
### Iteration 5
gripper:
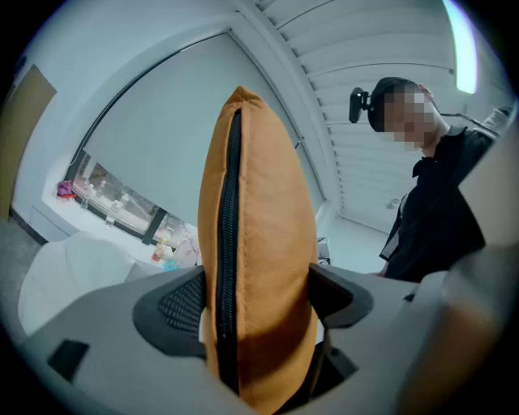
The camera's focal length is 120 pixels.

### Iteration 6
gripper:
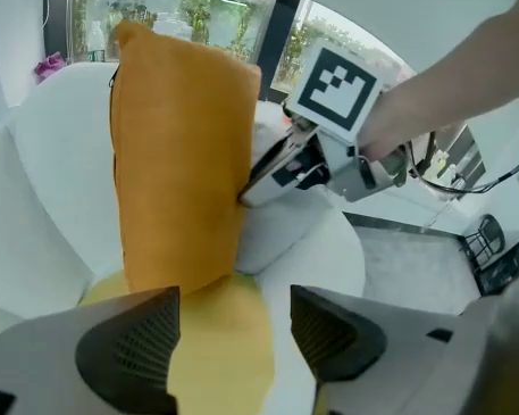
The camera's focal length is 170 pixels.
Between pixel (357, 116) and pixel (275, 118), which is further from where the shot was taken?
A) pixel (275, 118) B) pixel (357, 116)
A)
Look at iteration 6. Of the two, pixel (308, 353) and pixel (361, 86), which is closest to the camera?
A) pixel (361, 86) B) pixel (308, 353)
B)
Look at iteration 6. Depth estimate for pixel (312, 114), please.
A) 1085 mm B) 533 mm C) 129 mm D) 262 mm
C)
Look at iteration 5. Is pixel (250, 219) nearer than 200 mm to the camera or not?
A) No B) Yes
B)
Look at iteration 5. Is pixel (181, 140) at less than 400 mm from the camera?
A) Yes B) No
B)
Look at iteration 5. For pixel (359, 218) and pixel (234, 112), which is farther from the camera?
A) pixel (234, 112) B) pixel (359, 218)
B)
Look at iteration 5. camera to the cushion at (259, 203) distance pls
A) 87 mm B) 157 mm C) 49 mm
A)
